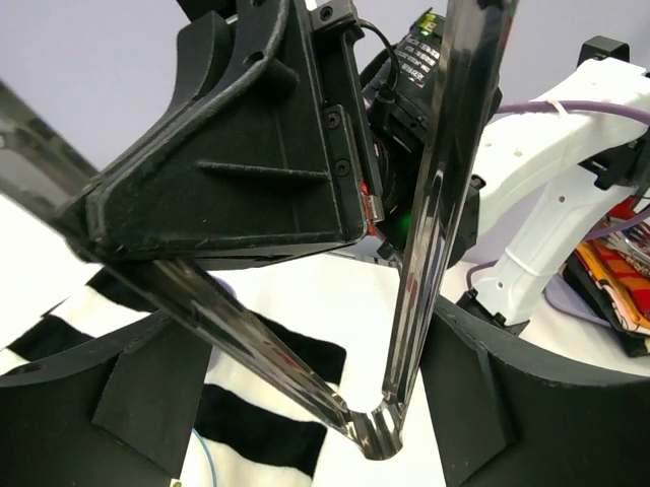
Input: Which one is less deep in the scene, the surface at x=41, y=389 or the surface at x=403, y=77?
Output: surface at x=41, y=389
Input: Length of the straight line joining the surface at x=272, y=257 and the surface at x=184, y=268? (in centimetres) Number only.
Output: 5.5
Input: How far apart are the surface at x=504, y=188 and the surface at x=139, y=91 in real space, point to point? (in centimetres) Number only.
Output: 58.9
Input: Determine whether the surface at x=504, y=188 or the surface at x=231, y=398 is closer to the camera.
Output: surface at x=504, y=188
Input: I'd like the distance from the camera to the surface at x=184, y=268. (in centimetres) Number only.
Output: 9.9
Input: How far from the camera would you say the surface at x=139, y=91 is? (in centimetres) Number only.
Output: 63.2
